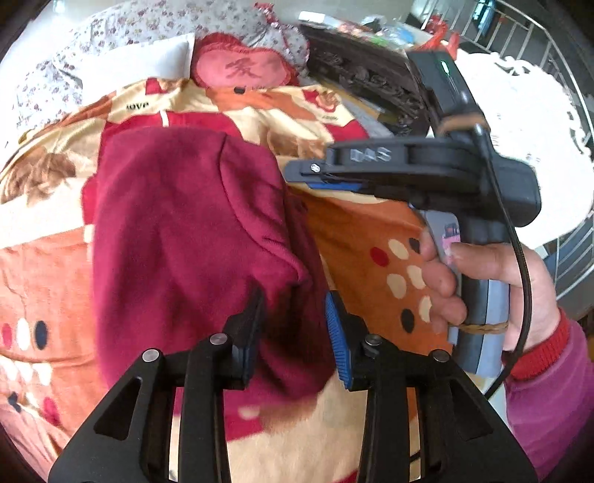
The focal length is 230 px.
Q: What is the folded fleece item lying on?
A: A patterned bedspread on the bed.
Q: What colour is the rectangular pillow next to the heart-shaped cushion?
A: The rectangular pillow is white.
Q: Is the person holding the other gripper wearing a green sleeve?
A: No, the sleeve is purple-pink with a red cuff.
Q: What depth would a depth sensor at the camera report for the dark red fleece garment at column 186, row 230 (centimeters)? A rough figure will do.
A: The camera is 15 centimeters from the dark red fleece garment at column 186, row 230.
